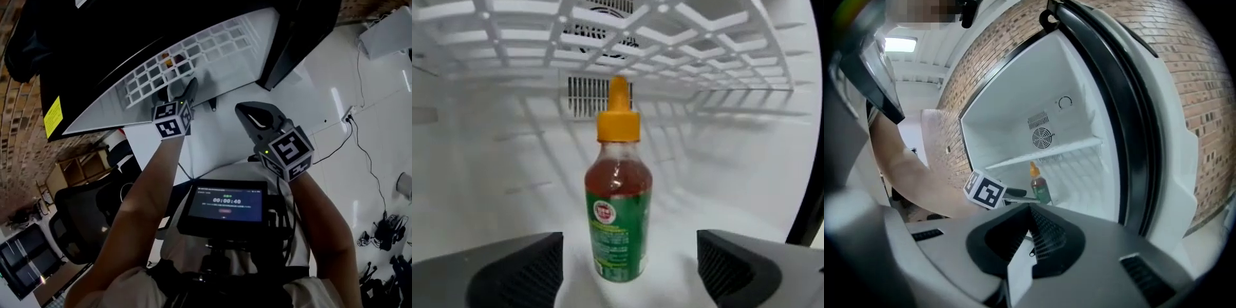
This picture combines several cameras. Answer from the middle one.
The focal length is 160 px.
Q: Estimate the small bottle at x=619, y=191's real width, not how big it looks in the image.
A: Approx. 47 mm
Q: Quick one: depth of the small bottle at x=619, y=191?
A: Approx. 99 mm
